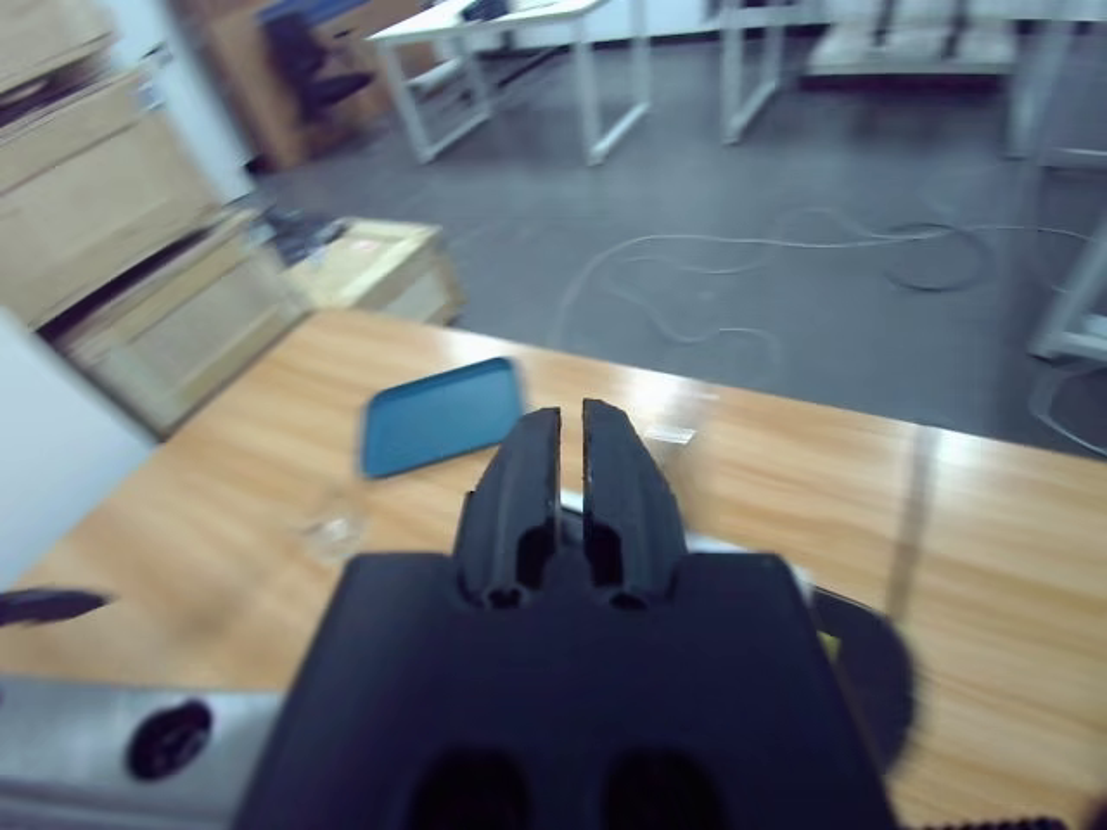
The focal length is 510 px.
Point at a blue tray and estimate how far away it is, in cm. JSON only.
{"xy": [462, 410], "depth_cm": 71.7}
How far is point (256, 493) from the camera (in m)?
0.694
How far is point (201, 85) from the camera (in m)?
3.353
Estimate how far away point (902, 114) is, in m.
2.639
